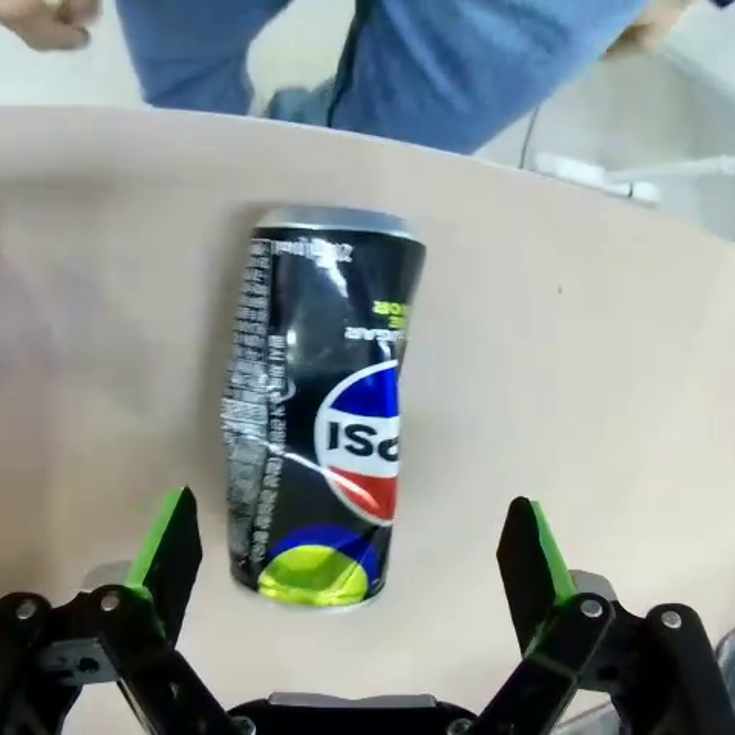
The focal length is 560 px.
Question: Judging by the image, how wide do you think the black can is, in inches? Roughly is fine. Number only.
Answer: 2

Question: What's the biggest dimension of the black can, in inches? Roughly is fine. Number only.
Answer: 4

